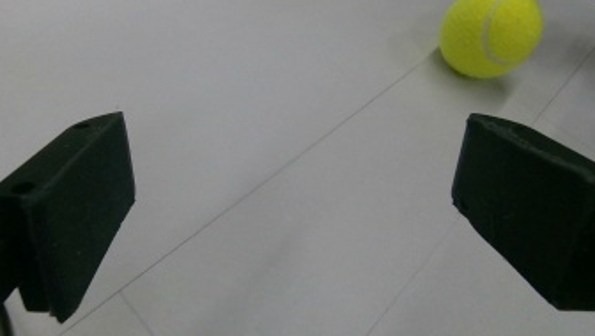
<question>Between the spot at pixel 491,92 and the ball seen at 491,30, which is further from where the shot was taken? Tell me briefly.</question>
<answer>Probably the spot at pixel 491,92.</answer>
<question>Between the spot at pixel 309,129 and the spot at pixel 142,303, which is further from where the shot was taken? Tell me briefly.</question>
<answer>Probably the spot at pixel 309,129.</answer>
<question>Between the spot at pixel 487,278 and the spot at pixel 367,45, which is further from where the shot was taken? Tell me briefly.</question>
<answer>Probably the spot at pixel 367,45.</answer>
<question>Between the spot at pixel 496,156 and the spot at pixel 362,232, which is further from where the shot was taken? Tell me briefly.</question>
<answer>Probably the spot at pixel 362,232.</answer>
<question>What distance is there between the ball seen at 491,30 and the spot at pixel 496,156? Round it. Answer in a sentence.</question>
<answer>I'd say 22 cm.</answer>
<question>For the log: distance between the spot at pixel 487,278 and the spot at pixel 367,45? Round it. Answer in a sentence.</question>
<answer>I get 19 cm.</answer>
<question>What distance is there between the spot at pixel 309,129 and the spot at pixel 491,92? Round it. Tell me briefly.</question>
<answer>About 17 cm.</answer>
